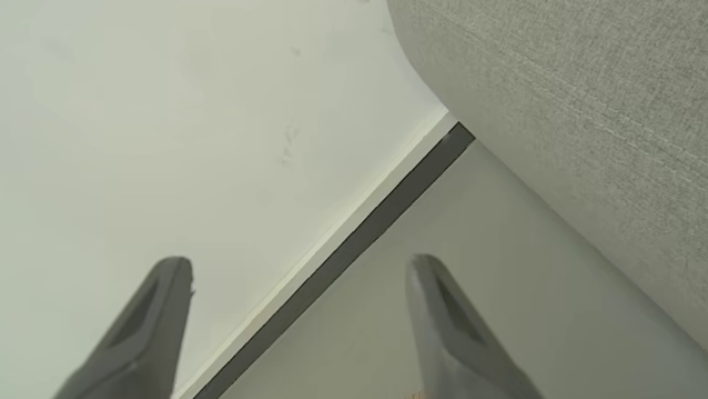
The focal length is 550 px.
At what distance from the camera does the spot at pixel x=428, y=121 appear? Around 72.8 cm
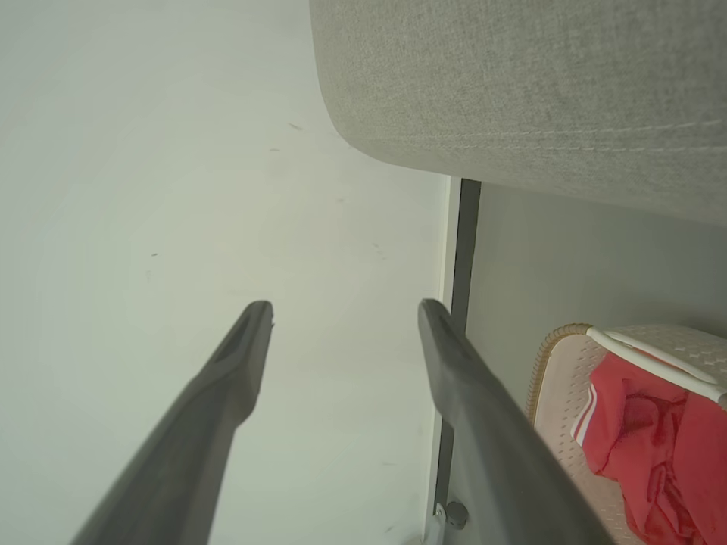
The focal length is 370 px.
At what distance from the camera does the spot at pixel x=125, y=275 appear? Around 60.7 cm
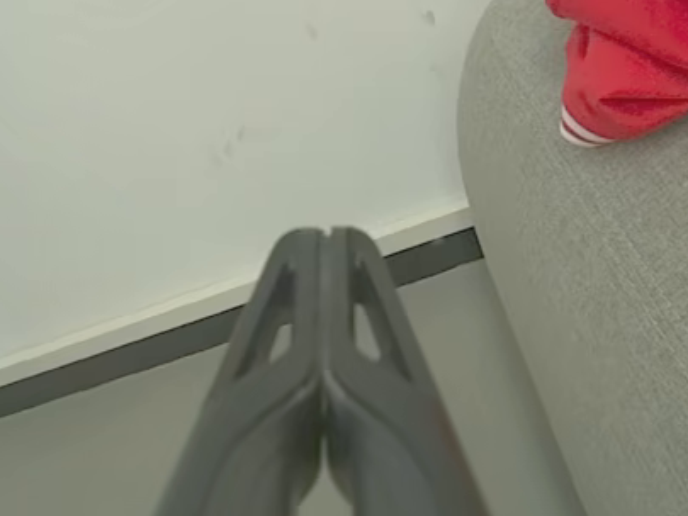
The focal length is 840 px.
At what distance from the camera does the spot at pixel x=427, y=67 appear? Around 67.2 cm
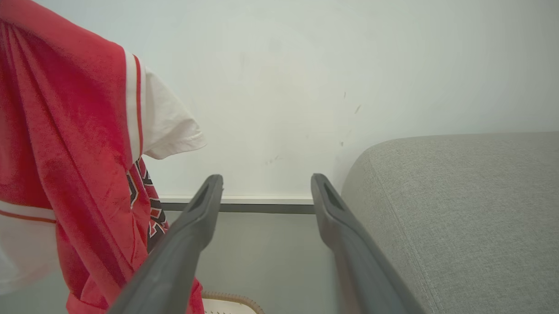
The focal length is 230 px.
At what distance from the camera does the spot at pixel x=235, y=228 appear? Around 69.8 cm
